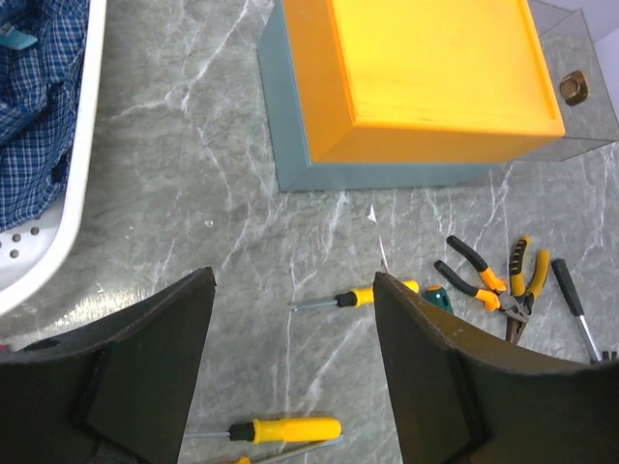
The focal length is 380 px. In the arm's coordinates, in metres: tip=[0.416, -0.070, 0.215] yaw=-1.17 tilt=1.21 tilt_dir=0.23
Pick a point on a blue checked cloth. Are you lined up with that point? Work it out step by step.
Blue checked cloth: pixel (42, 74)
Spot straight below the gripper: (208, 315)
Gap right in the picture ≈ -0.142 m
Gap up in the picture ≈ 0.163 m
Picture right, in the arm's axes = (cos(yaw), sin(yaw)) = (cos(-1.17), sin(-1.17)) = (0.390, -0.921)
Picture up, in the arm's axes = (-sin(yaw), cos(yaw)) = (0.921, 0.390)
Move = gap right × picture right + gap up × picture up = -0.142 × (0.390, -0.921) + 0.163 × (0.921, 0.390) = (0.095, 0.194) m
Goal = tip + move = (0.416, -0.070) + (0.095, 0.194) = (0.511, 0.124) m
Distance to move = √(0.095² + 0.194²) = 0.216 m
Lined up (within 0.02 m)? 0.216 ≥ 0.02, so no
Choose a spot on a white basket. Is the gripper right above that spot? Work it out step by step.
White basket: pixel (35, 248)
Spot straight below the gripper: (208, 315)
Gap right in the picture ≈ -0.132 m
Gap up in the picture ≈ 0.043 m
Picture right, in the arm's axes = (cos(yaw), sin(yaw)) = (cos(-1.17), sin(-1.17)) = (0.390, -0.921)
Picture up, in the arm's axes = (-sin(yaw), cos(yaw)) = (0.921, 0.390)
Move = gap right × picture right + gap up × picture up = -0.132 × (0.390, -0.921) + 0.043 × (0.921, 0.390) = (-0.012, 0.138) m
Goal = tip + move = (0.416, -0.070) + (-0.012, 0.138) = (0.404, 0.068) m
Distance to move = √((-0.012)² + 0.138²) = 0.139 m
Lined up (within 0.02 m)? 0.139 ≥ 0.02, so no
